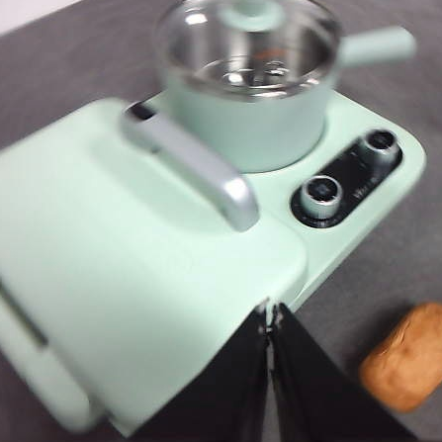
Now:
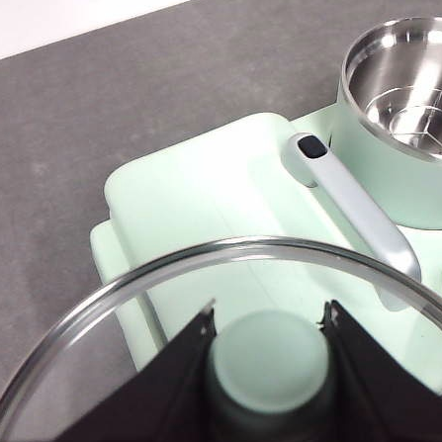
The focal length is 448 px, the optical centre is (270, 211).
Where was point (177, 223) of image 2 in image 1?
[28, 212]
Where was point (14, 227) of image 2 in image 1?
out of view
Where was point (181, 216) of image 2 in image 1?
[31, 204]
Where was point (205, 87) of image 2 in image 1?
[49, 101]
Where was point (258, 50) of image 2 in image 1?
[97, 59]
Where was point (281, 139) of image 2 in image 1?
[117, 117]
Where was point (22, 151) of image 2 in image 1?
out of view
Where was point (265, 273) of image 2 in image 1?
[122, 232]
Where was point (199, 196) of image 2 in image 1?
[46, 184]
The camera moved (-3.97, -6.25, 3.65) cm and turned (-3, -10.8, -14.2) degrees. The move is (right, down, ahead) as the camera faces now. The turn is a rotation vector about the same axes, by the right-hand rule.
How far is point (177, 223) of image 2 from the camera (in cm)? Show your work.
Match in image 1: (28, 212)
Lens distortion: small
Without the rotation = (28, 212) rotated by (3, 10.8, 14.2) degrees = (136, 144)
Disparity in y = 144 - 223 = -79 px
Pixels from centre = 144 - 211 = -67 px
Depth = (focal length · move down - pixels from centre · move ahead) / disparity = (448 · (-6.25) - (-67) · 3.65) / (-79) = (-2800 - (-244.55)) / (-79) = -2555.45 / (-79) = 32.3 cm
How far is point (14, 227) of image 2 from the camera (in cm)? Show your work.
Match in image 1: out of view, so can't triangulate
Depth by eye ≈ 42.5 cm
